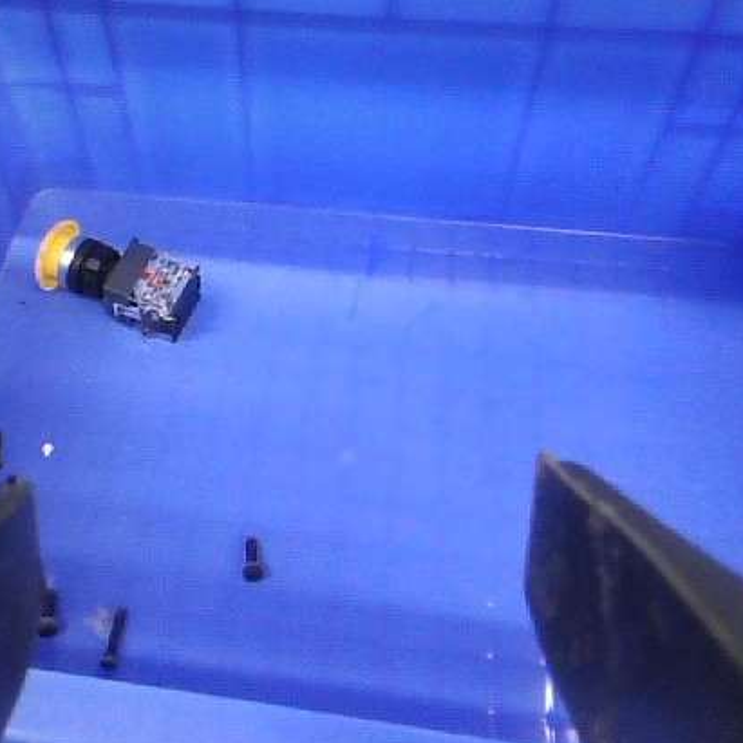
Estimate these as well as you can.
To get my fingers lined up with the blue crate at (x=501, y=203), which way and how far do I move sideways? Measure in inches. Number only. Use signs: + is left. -4.8
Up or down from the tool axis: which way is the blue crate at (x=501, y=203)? down
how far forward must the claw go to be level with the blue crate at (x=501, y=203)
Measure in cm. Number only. 37.1
